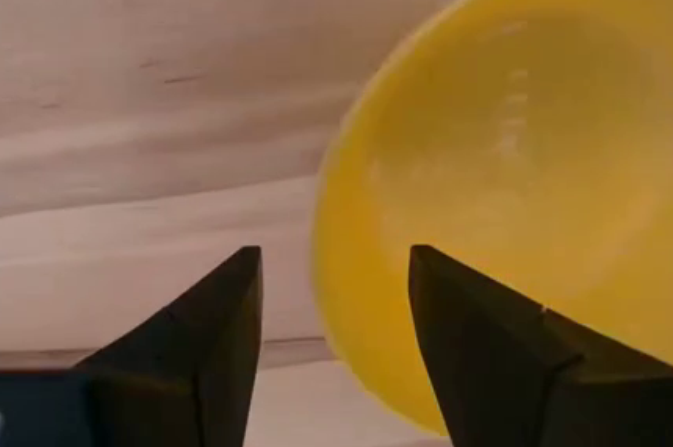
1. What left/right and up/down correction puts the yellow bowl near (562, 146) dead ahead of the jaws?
Right 6.6 cm; up 1.7 cm
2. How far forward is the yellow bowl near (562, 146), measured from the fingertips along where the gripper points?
4.2 cm
